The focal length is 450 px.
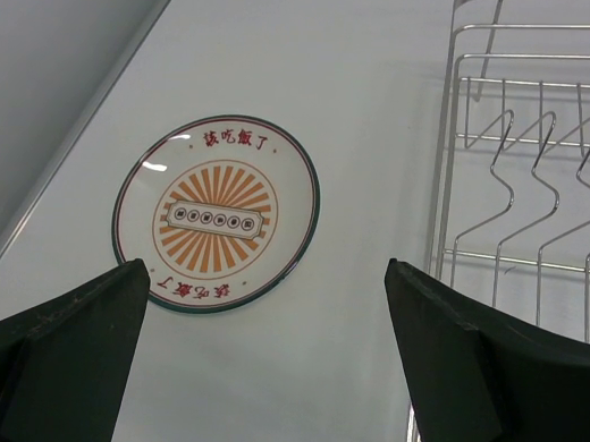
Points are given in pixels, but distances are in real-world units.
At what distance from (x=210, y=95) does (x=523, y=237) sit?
1.123 ft

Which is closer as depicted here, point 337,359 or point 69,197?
point 337,359

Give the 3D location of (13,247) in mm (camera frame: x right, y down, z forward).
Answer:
(-293, 28, 451)

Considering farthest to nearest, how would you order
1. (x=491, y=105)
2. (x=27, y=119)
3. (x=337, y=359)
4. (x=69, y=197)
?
(x=27, y=119)
(x=69, y=197)
(x=491, y=105)
(x=337, y=359)

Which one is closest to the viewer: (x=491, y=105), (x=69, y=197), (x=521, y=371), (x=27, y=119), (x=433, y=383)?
(x=521, y=371)

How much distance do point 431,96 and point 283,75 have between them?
15.9cm

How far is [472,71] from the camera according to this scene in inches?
17.48

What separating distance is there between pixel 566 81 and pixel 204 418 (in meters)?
0.444

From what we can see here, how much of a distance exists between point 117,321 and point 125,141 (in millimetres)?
404

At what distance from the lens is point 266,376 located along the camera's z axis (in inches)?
14.05

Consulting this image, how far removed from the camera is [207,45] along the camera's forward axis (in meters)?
0.522

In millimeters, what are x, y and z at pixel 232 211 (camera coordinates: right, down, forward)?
(-60, -9, 420)

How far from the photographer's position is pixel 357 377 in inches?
13.59

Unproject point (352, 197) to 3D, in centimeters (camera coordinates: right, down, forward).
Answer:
(5.2, -2.1, 40.9)

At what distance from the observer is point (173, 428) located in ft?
1.156

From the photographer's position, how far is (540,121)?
1.339ft

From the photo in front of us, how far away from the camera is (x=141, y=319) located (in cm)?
14.6

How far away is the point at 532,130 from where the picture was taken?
0.406 m

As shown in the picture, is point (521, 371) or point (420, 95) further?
point (420, 95)

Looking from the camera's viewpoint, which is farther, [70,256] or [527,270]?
[70,256]

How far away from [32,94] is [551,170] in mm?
546

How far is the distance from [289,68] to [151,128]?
166 mm

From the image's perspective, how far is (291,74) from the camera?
0.481 metres
